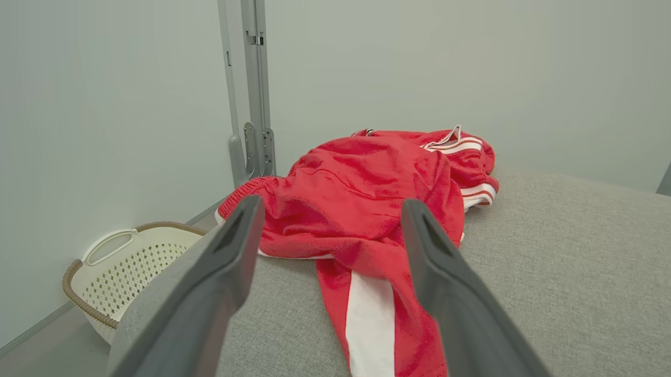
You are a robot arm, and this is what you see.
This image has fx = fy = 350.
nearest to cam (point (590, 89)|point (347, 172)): point (347, 172)
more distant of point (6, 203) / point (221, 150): point (221, 150)
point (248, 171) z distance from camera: 1.00 meters
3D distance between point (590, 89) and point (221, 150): 0.81 meters
